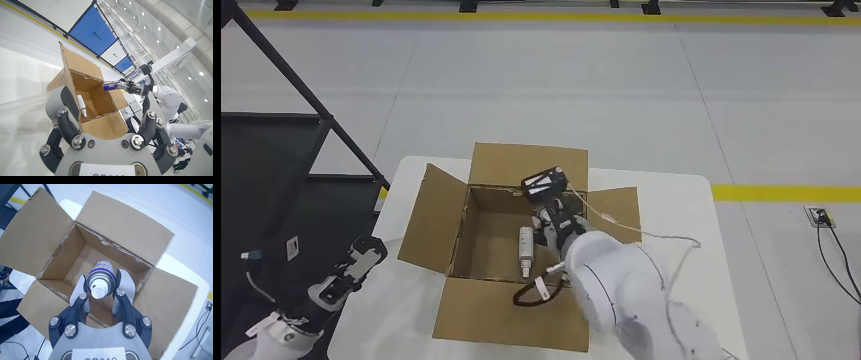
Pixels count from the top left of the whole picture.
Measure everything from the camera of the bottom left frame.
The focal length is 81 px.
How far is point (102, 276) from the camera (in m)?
0.099
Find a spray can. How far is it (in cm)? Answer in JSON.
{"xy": [101, 277], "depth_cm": 9.8}
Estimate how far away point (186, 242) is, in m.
1.054
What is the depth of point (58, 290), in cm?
27.3
